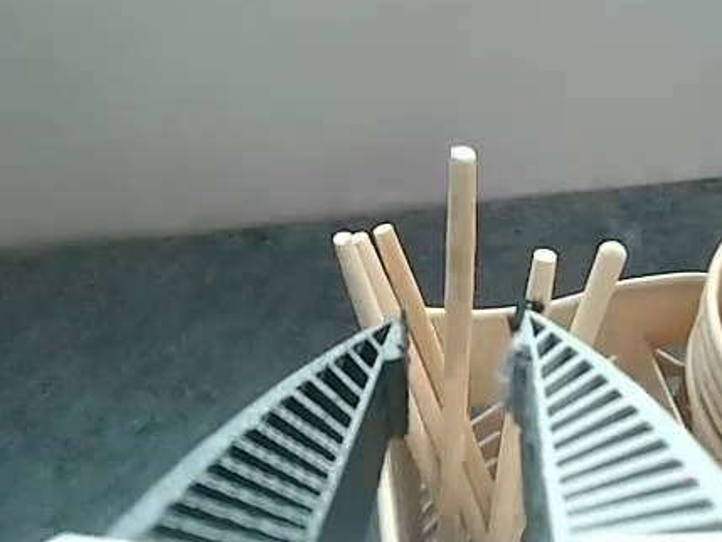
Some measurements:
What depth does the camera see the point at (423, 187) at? around 16.9 inches
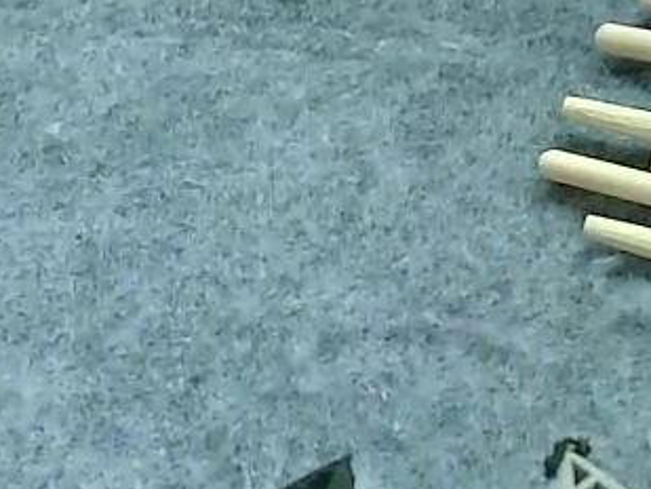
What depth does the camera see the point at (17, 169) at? around 8.7 inches
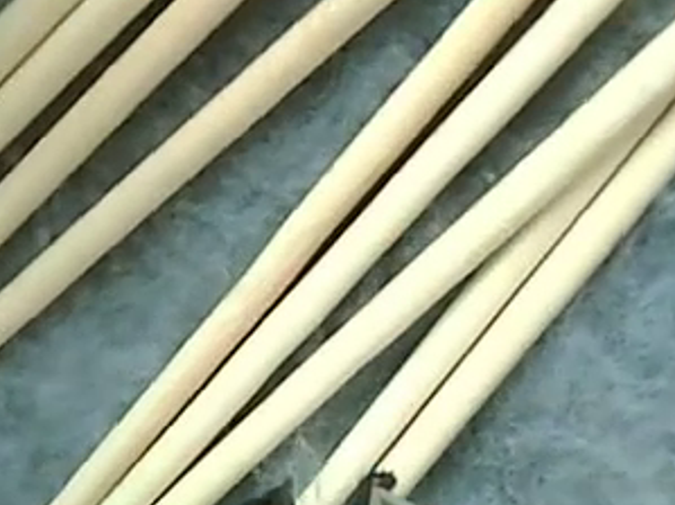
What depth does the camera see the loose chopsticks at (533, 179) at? around 5.0 inches
